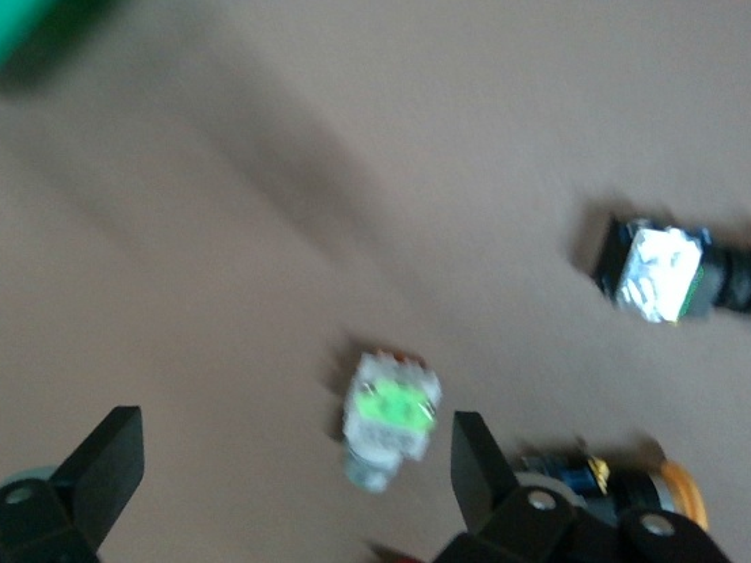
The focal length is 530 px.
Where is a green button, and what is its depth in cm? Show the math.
Pixel: (390, 411)
Opposite edges: (357, 394), (432, 412)
Span in the image = sqrt((432 - 357)**2 + (412 - 394)**2) = 77 px
Physical span ~ 3.5 cm
Depth = focal length * physical span / span in the image = 530 * 3.5 / 77 = 24.1 cm
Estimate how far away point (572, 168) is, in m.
0.228
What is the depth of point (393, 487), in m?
0.288
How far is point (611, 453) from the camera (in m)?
0.272
